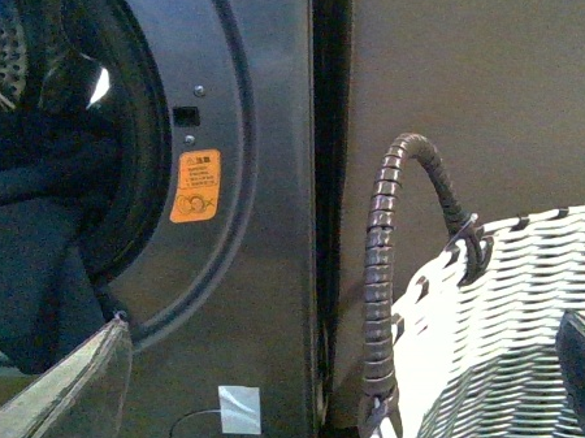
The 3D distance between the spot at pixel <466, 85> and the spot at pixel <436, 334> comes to 173 mm.
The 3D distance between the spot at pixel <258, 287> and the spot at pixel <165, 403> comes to 188 mm.
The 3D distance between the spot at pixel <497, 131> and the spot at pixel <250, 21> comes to 191 mm.
